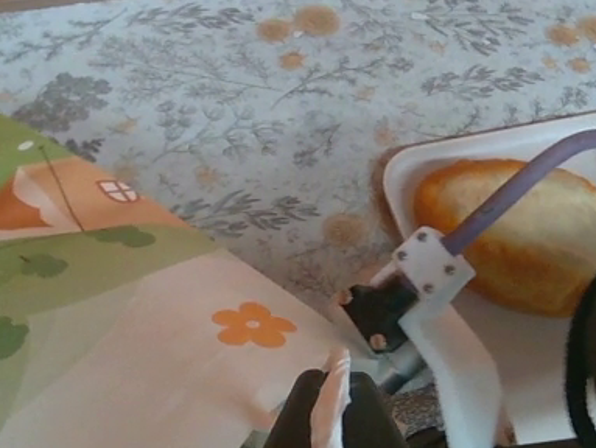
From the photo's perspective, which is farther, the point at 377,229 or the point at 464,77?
the point at 464,77

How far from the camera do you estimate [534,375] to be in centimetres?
36.7

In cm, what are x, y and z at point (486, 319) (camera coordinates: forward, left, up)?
(38.4, -11.9, -6.0)

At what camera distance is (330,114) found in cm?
46.8

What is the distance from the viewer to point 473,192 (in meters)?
0.375

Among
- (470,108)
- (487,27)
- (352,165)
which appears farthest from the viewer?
(487,27)

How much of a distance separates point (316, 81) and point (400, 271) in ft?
1.014

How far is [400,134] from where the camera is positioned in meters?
0.461

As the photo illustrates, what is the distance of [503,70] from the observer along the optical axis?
0.502 m

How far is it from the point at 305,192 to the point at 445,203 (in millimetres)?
101

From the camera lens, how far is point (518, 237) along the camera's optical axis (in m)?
0.356

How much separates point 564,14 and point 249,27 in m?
0.291

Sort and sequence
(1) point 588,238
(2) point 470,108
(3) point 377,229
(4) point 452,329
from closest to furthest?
(4) point 452,329
(1) point 588,238
(3) point 377,229
(2) point 470,108

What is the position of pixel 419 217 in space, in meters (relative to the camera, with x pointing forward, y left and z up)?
(0.403, -0.081, 0.005)

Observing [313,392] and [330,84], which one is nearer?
[313,392]

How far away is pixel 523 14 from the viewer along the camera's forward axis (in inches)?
21.27

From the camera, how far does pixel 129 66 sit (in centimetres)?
48.5

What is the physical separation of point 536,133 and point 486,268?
0.504 ft

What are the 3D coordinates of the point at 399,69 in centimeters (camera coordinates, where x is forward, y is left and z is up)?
(49.7, -8.4, 12.9)

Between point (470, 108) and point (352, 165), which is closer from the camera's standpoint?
point (352, 165)

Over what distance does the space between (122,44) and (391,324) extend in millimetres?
391

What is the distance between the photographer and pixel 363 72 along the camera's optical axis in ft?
1.620

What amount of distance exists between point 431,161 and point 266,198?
0.124 m
